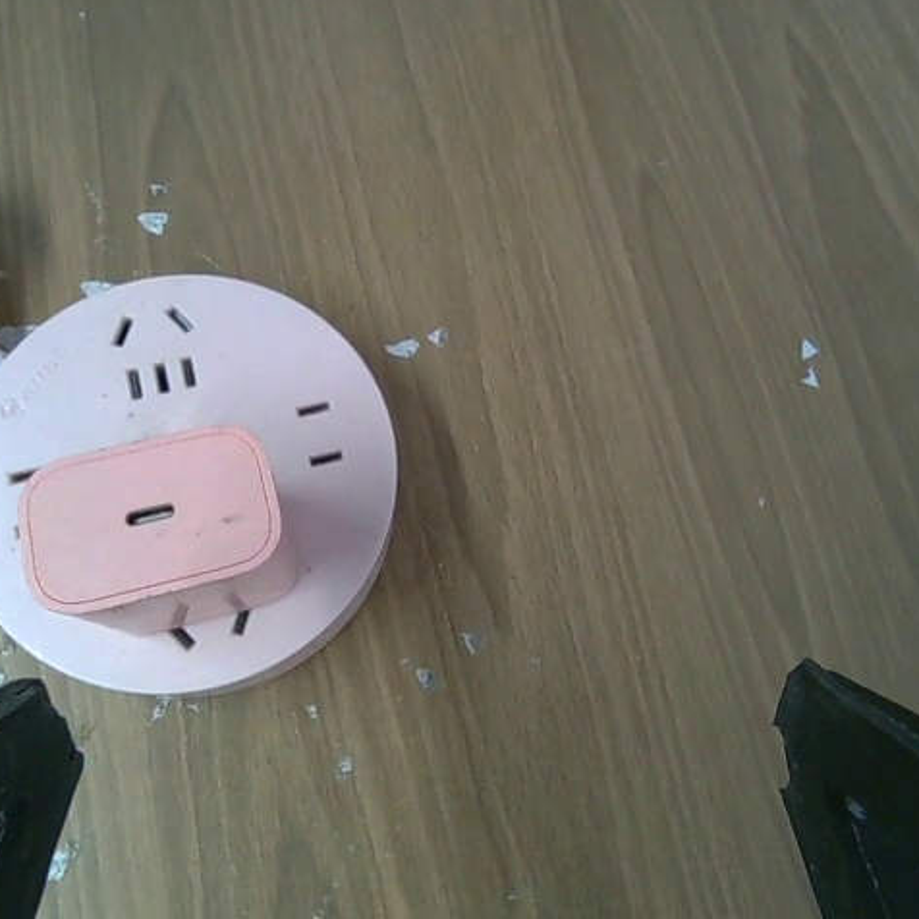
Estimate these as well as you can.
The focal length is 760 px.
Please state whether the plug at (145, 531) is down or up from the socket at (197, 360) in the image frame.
Down
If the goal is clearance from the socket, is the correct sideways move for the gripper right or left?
Right
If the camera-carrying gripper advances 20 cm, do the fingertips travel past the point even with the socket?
Yes
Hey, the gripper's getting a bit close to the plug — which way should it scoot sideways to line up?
Left
